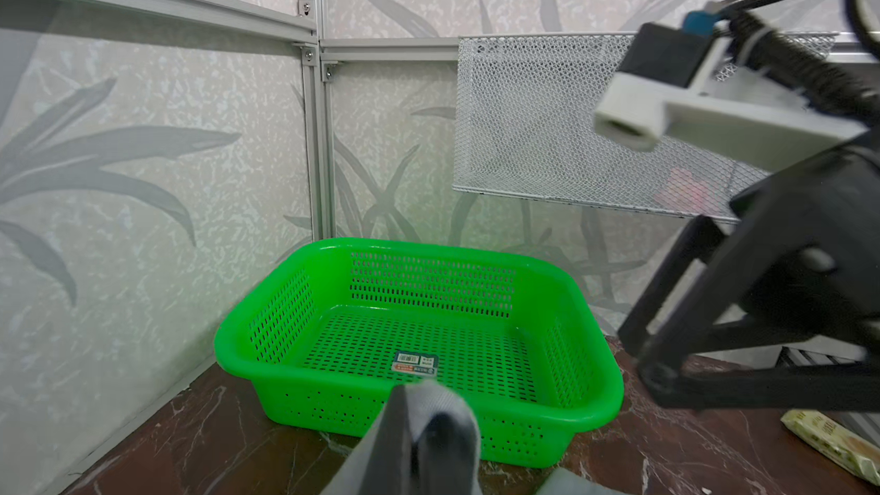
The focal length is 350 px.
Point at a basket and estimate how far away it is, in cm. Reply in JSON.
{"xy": [597, 413], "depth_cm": 26.6}
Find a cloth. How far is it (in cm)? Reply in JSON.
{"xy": [460, 408], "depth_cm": 8.0}
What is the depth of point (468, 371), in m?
0.425
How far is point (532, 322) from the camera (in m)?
0.485
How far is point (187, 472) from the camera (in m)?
0.311
